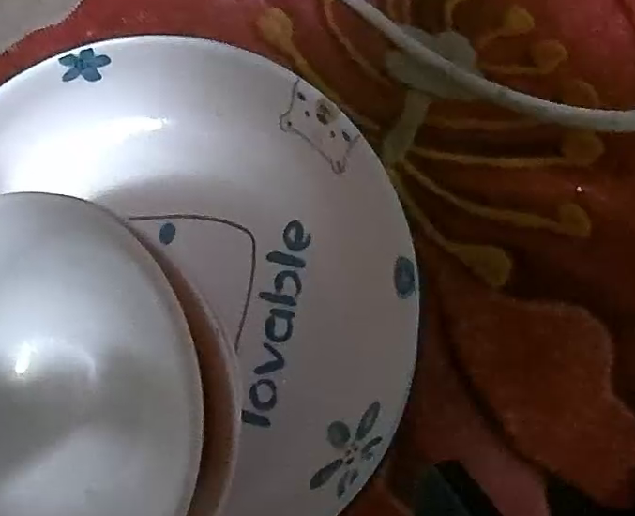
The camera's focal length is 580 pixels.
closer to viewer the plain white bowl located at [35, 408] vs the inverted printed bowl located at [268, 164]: plain white bowl
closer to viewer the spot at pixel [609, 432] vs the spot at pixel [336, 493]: spot at pixel [336, 493]
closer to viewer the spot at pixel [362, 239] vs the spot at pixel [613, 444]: spot at pixel [362, 239]
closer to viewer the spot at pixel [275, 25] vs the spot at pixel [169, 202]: spot at pixel [169, 202]
